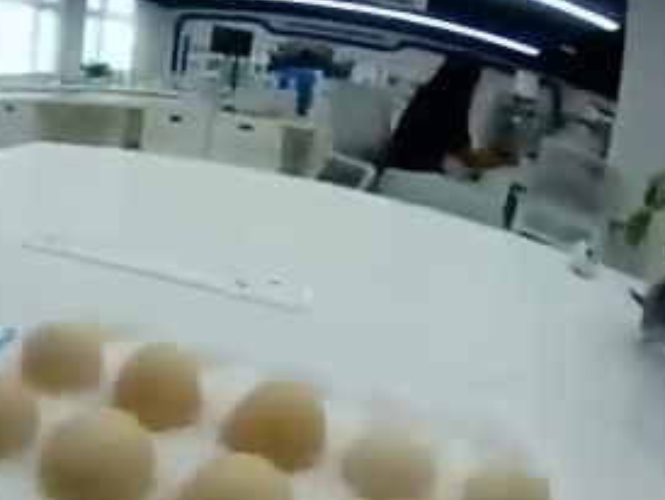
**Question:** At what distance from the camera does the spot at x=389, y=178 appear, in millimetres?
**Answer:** 2176mm.

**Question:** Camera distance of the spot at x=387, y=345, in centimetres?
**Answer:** 37.9cm.

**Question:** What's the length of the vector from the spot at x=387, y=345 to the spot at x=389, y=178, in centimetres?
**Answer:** 184.8cm.

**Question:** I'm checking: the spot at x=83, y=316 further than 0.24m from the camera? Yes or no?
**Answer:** Yes.

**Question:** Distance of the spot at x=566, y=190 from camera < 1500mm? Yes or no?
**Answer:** No.

